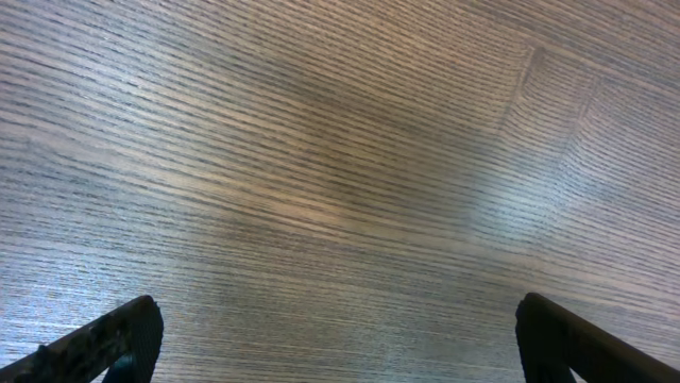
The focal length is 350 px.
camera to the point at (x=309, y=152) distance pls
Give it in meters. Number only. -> 0.133
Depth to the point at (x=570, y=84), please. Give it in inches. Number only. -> 5.9
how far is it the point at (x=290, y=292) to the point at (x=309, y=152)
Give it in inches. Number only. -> 2.3
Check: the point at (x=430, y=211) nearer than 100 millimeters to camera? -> no
